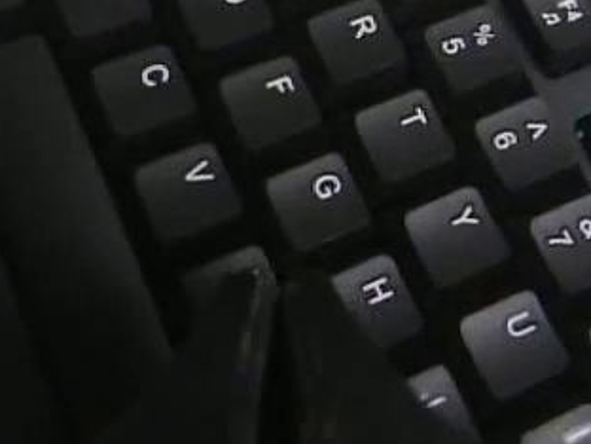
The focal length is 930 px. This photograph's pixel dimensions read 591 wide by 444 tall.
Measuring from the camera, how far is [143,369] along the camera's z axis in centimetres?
14.4

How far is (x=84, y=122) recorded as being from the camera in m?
0.153

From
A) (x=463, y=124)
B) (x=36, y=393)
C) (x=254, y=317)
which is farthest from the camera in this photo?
(x=463, y=124)

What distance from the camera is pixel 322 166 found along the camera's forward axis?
15.6cm

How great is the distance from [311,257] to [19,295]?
0.046m

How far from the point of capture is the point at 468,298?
0.155 meters

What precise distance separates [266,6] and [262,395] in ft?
0.290

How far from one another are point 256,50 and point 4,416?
0.071 metres

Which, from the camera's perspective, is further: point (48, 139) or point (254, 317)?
point (48, 139)

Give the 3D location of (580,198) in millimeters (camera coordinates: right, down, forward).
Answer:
(49, -4, 163)

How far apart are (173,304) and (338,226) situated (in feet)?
0.096

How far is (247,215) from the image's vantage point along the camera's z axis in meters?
0.152

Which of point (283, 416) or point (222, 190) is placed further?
point (222, 190)

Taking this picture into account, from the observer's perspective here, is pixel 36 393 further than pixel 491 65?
No

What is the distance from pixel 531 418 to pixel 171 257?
6.1cm

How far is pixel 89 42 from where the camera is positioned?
6.10 inches

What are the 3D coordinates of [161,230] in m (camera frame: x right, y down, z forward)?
(-0.021, 0.001, 0.149)

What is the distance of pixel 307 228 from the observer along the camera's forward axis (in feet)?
0.501

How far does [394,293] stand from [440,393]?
17 mm

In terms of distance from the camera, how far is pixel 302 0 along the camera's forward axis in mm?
163

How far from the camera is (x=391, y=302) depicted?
0.152m

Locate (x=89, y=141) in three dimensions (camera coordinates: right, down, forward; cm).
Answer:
(-3.4, -1.3, 15.2)

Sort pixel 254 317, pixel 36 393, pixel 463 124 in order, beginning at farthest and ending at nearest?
1. pixel 463 124
2. pixel 36 393
3. pixel 254 317
